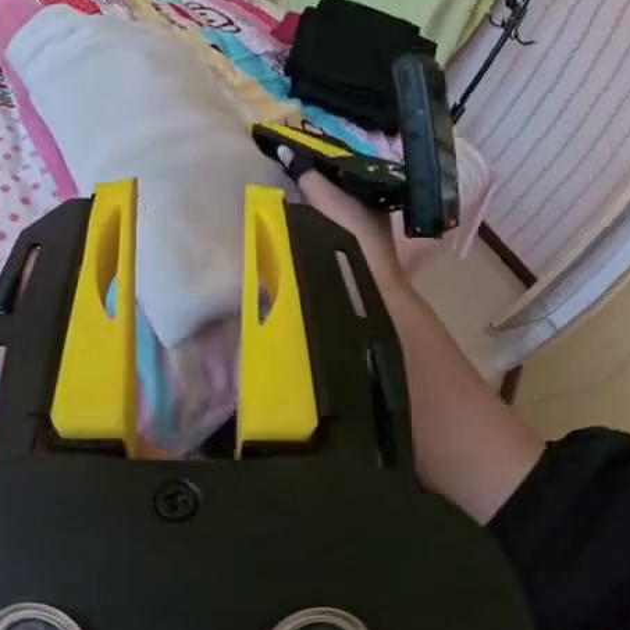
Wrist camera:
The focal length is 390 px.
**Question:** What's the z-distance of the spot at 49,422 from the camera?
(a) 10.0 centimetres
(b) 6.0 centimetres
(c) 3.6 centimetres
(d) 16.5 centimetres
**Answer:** b

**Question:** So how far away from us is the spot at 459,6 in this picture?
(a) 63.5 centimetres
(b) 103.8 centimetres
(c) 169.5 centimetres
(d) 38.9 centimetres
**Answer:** c

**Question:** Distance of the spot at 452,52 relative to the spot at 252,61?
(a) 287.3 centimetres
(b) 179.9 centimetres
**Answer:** b

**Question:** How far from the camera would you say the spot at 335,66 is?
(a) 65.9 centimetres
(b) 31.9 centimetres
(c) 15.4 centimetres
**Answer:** a

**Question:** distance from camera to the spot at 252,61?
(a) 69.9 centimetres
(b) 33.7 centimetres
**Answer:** a

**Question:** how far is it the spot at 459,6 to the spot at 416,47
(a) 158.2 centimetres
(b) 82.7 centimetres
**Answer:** a

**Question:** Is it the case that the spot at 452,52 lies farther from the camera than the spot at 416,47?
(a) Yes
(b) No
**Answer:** a

